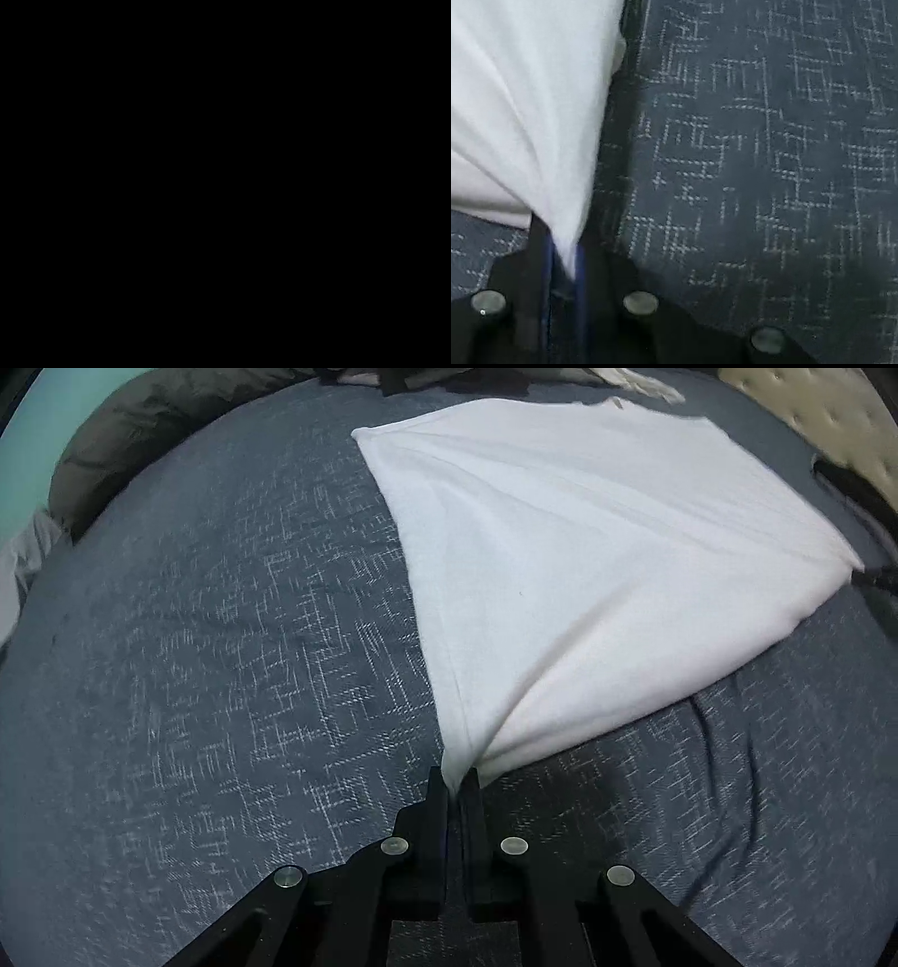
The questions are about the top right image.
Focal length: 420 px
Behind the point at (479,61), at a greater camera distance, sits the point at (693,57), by 2.5 cm.
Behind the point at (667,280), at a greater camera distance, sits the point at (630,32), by 3.2 cm.
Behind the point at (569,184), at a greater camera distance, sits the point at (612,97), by 2.5 cm.
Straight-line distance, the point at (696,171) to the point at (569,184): 4.3 cm.
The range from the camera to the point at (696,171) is 14.2 cm.
